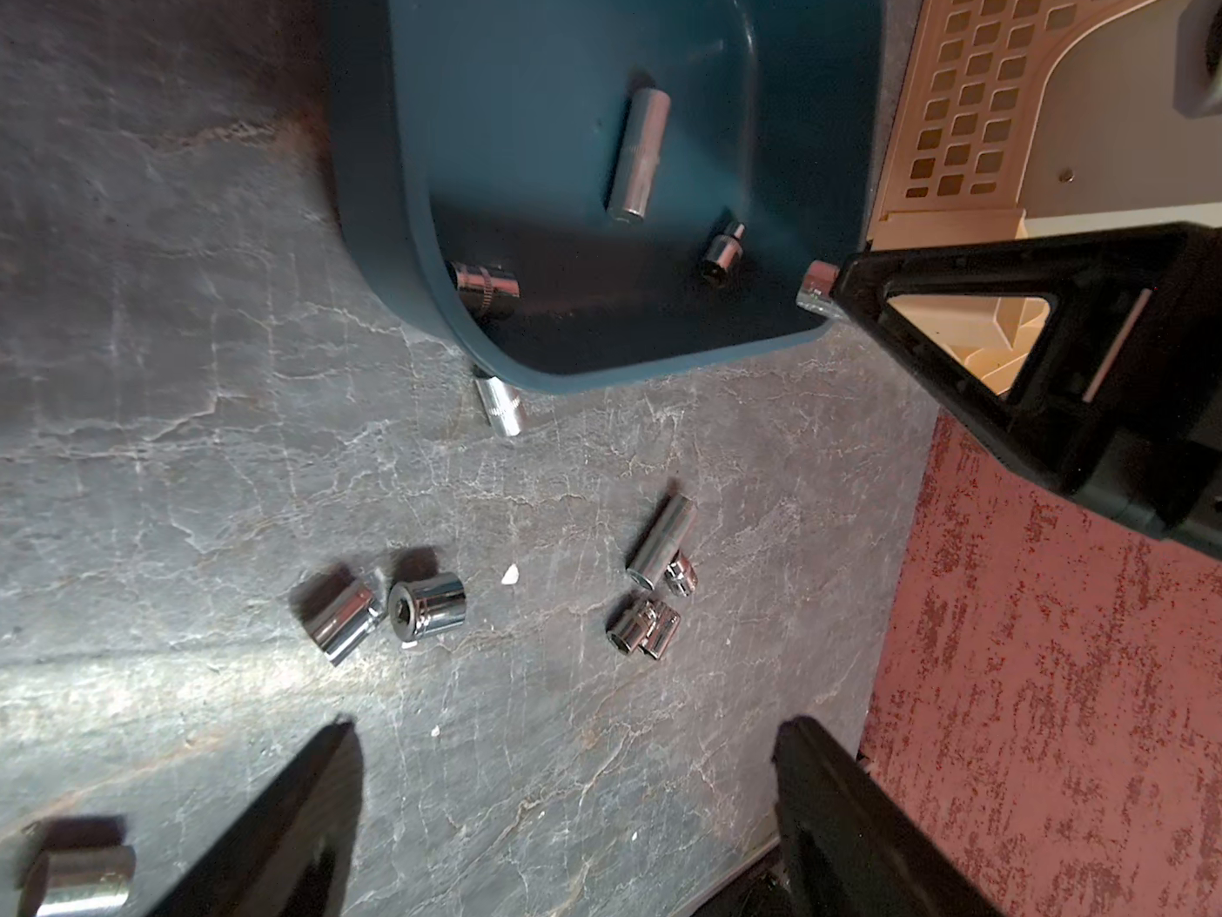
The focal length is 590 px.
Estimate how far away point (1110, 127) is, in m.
0.370
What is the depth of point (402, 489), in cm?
20.7
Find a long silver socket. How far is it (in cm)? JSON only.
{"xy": [647, 110], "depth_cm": 23.8}
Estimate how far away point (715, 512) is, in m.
0.364
